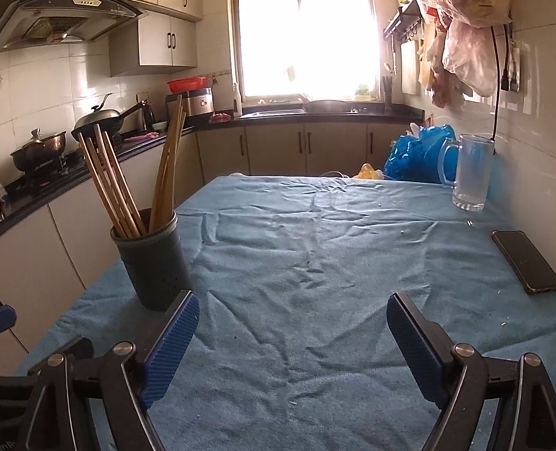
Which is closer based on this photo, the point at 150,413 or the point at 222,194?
the point at 150,413

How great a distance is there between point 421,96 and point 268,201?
4.331 ft

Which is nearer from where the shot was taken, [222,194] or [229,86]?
[222,194]

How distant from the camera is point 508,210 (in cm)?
50.8

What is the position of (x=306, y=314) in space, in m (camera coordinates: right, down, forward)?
(0.030, 0.095, 0.273)

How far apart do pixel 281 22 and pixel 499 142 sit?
193.3 cm

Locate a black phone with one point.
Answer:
(526, 256)

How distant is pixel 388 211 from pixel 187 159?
1.41 metres

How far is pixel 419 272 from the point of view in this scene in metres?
0.31

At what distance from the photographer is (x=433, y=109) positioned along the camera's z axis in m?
1.08

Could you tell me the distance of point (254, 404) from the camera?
183 millimetres

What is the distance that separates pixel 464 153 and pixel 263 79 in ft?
6.42

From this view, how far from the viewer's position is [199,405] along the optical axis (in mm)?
181

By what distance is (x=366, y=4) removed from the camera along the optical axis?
1444 mm

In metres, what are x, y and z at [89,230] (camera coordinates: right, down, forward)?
(-0.770, 0.024, 0.887)

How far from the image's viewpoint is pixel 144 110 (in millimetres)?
1620

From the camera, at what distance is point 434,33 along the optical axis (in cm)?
70.6

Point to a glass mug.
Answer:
[469,173]

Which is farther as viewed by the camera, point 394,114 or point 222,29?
point 222,29
